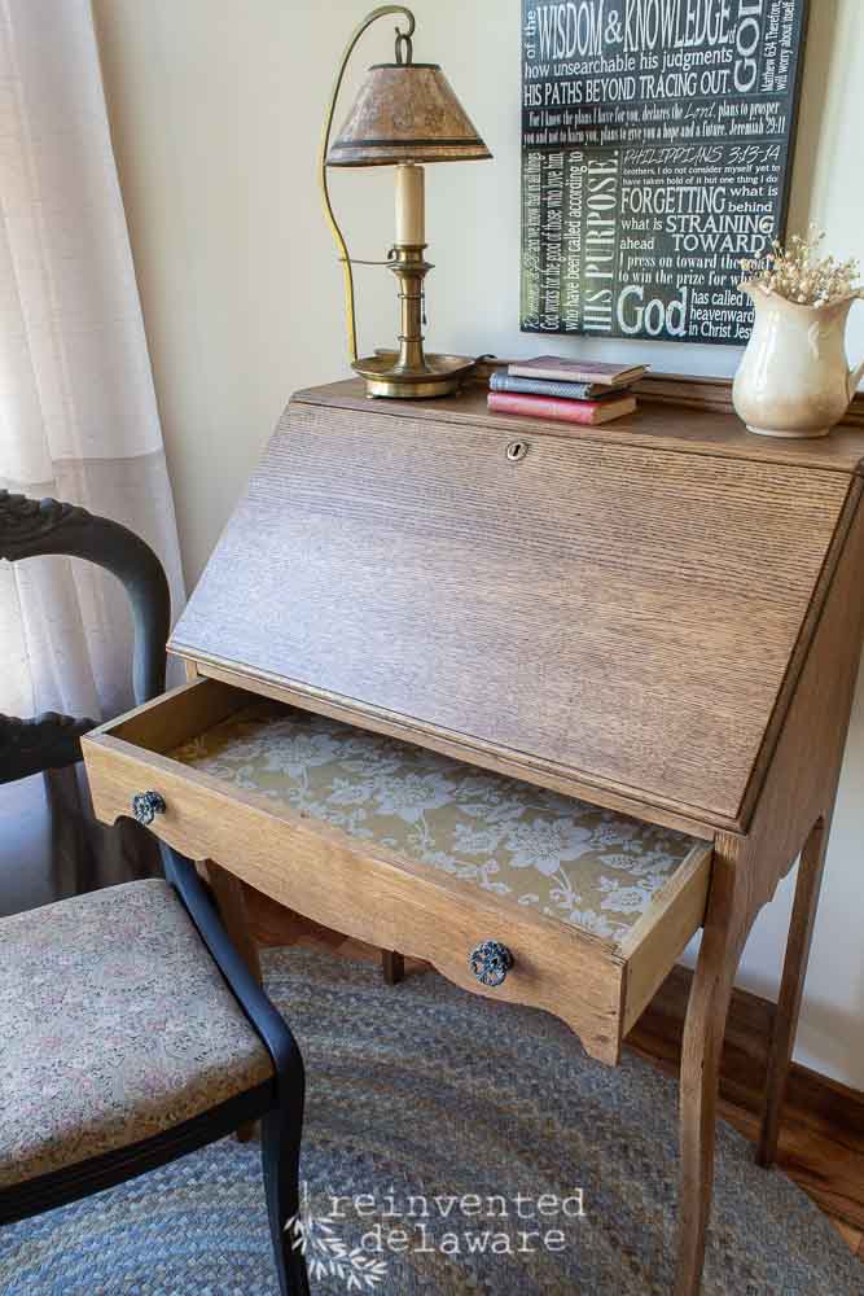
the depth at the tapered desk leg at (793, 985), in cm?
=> about 188.7 centimetres
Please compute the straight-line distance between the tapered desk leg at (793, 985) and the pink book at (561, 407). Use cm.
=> about 81.5 centimetres
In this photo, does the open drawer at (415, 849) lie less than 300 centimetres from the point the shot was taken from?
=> yes
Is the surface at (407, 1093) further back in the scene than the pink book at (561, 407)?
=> yes
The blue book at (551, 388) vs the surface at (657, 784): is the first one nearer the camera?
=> no
